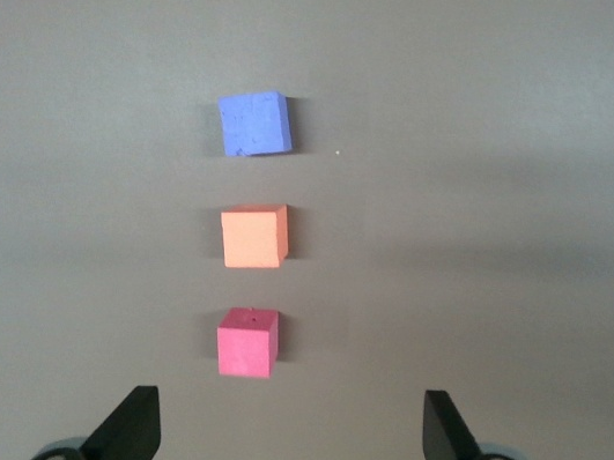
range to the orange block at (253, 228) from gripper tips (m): 0.32
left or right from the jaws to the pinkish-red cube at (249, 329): left
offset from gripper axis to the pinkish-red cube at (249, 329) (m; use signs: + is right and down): -0.07, 0.06
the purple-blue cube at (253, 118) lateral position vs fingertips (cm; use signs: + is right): -6
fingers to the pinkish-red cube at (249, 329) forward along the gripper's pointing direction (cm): 34
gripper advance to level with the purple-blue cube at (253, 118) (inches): 12
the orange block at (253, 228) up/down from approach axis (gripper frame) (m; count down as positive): -0.05
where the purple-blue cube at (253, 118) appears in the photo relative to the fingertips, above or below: above
